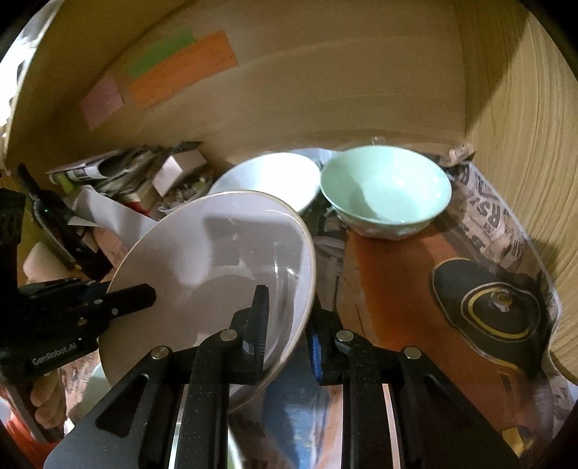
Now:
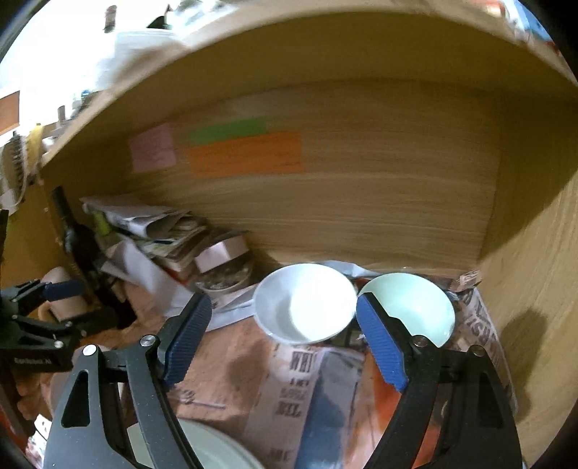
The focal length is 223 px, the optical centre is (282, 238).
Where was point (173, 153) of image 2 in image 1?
[119, 96]
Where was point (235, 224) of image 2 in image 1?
[187, 140]
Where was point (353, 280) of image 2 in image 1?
[322, 165]
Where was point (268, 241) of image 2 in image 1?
[223, 147]
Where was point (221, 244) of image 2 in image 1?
[172, 160]
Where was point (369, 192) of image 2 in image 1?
[312, 65]
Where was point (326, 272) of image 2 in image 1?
[285, 159]
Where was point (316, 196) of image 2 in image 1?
[258, 84]
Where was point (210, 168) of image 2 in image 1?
[152, 94]
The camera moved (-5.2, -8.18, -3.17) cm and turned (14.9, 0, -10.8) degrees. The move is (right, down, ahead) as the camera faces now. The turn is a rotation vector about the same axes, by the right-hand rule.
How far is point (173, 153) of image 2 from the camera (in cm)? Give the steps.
Same point in image 1: (119, 96)
Lens distortion: too large to triangulate
Estimated depth: about 37.0 cm
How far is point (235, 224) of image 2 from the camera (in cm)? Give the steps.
Same point in image 1: (187, 140)
Lens distortion: too large to triangulate
Estimated depth: about 41.0 cm
